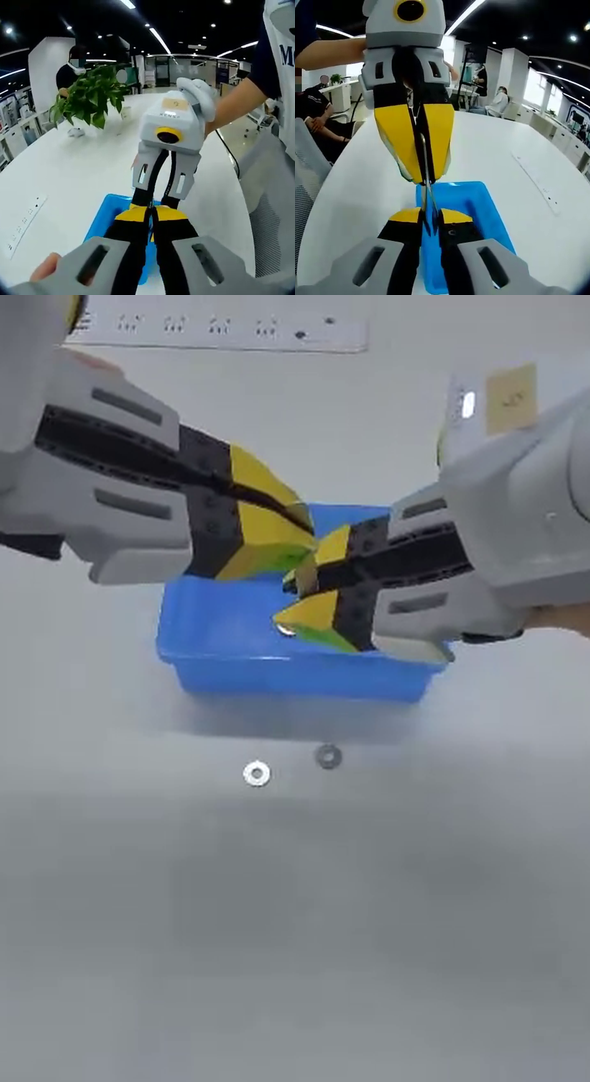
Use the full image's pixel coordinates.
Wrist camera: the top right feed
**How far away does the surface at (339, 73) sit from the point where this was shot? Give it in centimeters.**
approximately 283.1cm

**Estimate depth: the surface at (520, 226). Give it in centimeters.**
approximately 20.1cm

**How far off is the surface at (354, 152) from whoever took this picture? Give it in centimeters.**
approximately 30.7cm

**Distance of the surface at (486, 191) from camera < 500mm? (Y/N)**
Y

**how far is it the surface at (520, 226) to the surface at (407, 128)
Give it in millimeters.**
approximately 287mm

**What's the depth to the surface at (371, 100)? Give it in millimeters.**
approximately 78mm

